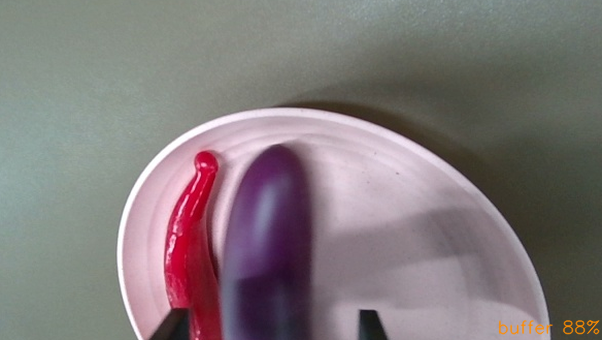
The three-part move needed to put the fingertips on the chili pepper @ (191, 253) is 41 millimetres left, 22 millimetres up and 29 millimetres forward.
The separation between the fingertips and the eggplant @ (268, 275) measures 23 millimetres.
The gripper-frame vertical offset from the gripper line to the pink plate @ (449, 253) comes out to 29 millimetres up.
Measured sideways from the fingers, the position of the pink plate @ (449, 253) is 73 millimetres right.
